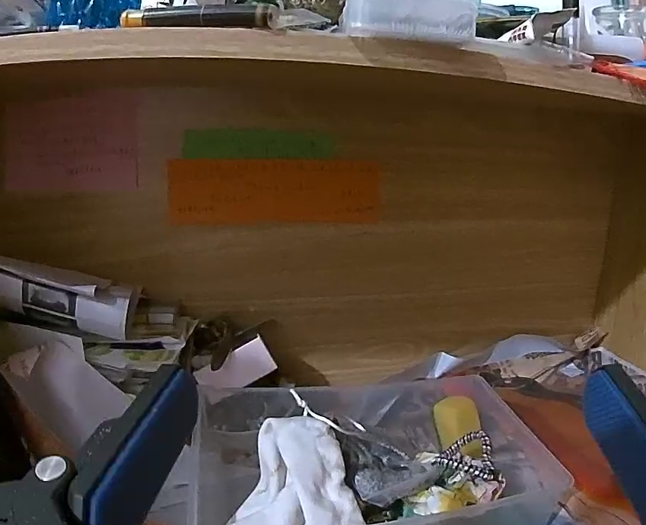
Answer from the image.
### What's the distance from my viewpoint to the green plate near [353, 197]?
I can't find the green plate in this picture.

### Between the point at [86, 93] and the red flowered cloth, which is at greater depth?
I can't spot any red flowered cloth.

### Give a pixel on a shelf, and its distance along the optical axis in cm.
[278, 57], 20.7 cm

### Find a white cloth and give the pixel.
[300, 475]

